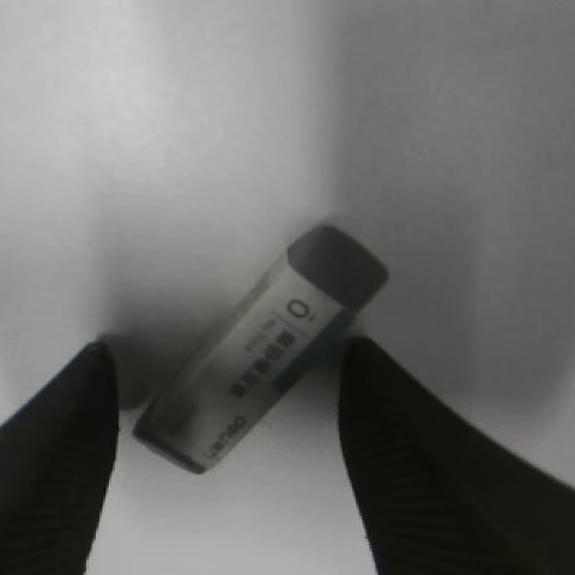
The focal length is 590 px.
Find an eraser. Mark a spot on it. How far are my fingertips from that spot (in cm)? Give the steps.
Where the fingertips would meet: at (232, 388), depth ≈ 12.1 cm
Eraser: at (264, 363), depth ≈ 11.2 cm
Forward = object depth - fingertip depth = 11.2 - 12.1 = -0.9 cm
Right of the fingertips ≈ 0.6 cm
Down from the fingertips ≈ -0.7 cm
Total distance = sqrt(forward^2 + right^2 + down^2) = sqrt((-0.9)^2 + 0.6^2 + (-0.7)^2) = 1.3 cm
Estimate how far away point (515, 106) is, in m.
0.100
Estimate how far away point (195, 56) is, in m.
0.099
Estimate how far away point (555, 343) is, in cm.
11.7
